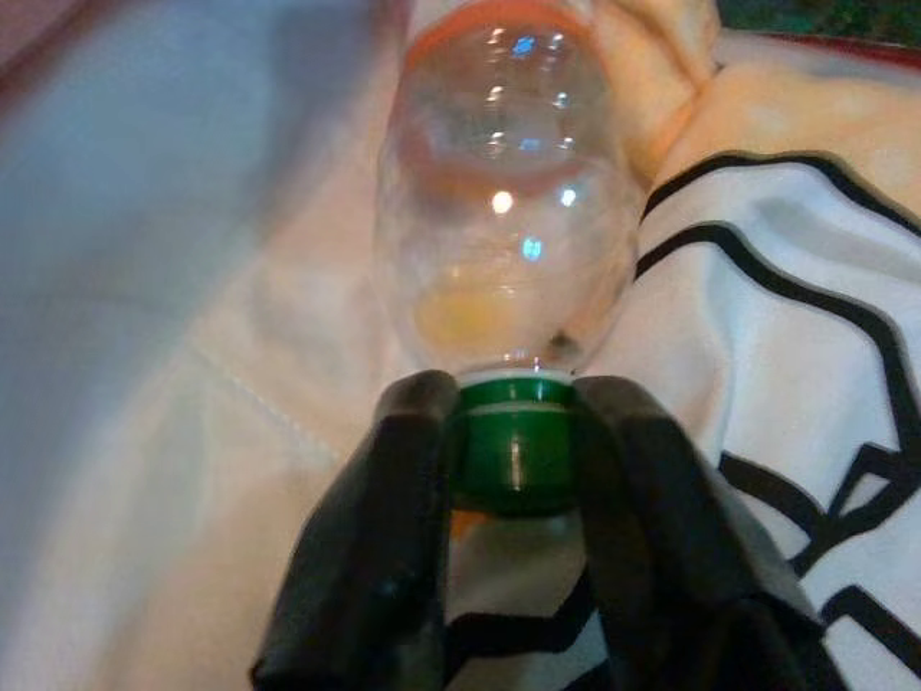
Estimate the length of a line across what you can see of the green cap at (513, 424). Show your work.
Physical size ≈ 2.5 cm
Edge pixels: (513, 372), (513, 514)
Size in the image = 514 - 372 = 142 px
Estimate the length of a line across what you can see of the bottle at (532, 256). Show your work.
Physical size ≈ 5.7 cm
Edge pixels: (376, 249), (633, 262)
Size in the image = √((633 - 376)² + (262 - 249)²) = 257 px
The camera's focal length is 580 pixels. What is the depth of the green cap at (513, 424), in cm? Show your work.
Distance = focal length · physical size / size in the image = 580 · 2.5 / 142 = 10.2 cm
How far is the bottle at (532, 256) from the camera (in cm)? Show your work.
Distance = focal length · physical size / size in the image = 580 · 5.7 / 257 = 12.9 cm
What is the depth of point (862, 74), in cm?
16.5
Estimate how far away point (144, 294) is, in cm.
12.8
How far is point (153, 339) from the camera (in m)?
0.12
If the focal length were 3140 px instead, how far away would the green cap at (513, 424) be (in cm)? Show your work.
Distance = focal length · physical size / size in the image = 3140 · 2.5 / 142 = 55.3 cm
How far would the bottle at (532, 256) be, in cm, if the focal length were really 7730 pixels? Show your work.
Distance = focal length · physical size / size in the image = 7730 · 5.7 / 257 = 171.4 cm
